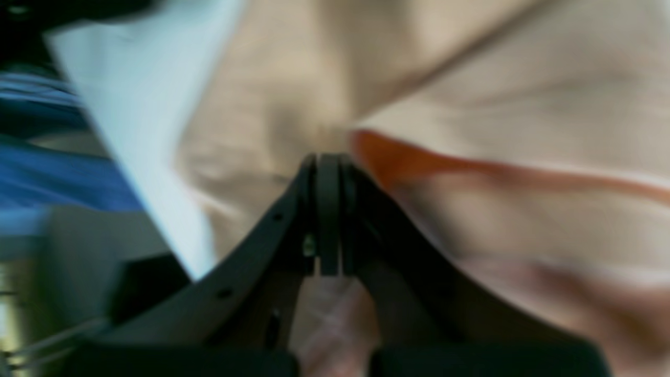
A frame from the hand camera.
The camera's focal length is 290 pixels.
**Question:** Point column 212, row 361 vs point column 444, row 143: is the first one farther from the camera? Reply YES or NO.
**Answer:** NO

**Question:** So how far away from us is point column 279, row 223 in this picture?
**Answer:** 8.1 cm

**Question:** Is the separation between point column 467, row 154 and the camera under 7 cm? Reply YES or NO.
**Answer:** NO

